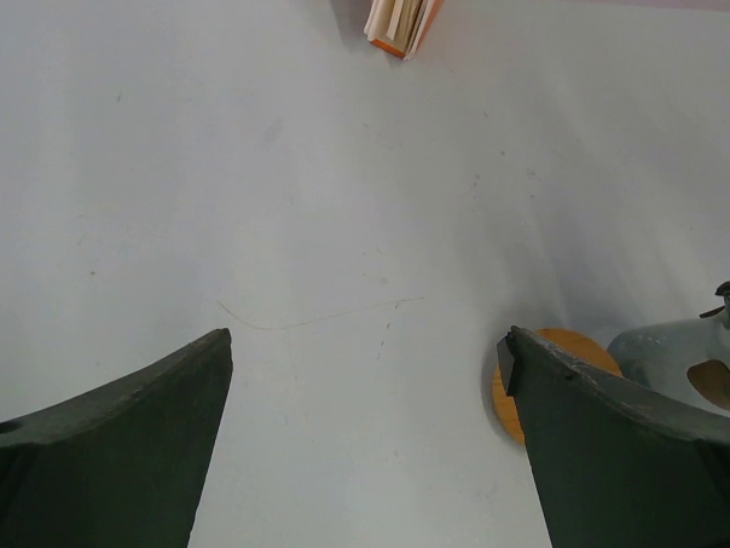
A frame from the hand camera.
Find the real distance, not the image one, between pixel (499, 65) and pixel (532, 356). about 0.510 m
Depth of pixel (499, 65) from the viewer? about 0.548 m
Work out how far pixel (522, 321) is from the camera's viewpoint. about 0.409 m
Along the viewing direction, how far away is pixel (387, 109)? about 0.478 m
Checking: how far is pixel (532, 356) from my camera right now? about 0.126 m
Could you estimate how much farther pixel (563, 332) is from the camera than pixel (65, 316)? about 0.058 m
